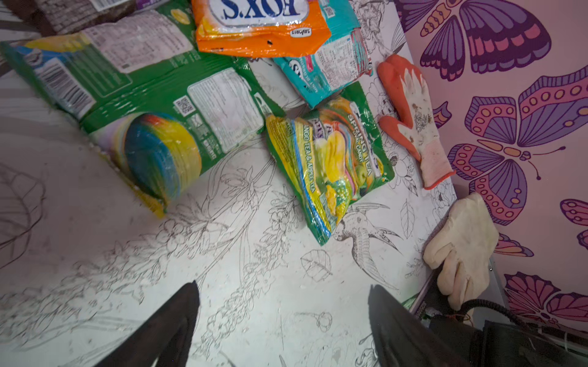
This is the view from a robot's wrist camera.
If you push the green packet at x=166, y=103 sideways from its left side, as seen from the camera, does it move away from the gripper or toward the gripper? Answer in JSON. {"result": "toward the gripper"}
Relative to the gripper, which way, right or left in the camera view, is the teal packet at x=321, y=73's sideways misalignment? Answer in JSON. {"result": "right"}
For the green packet at x=166, y=103 to have a smaller x coordinate than the teal packet at x=321, y=73, which way must the x-axis increase across the image: right or left? Answer in JSON. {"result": "right"}
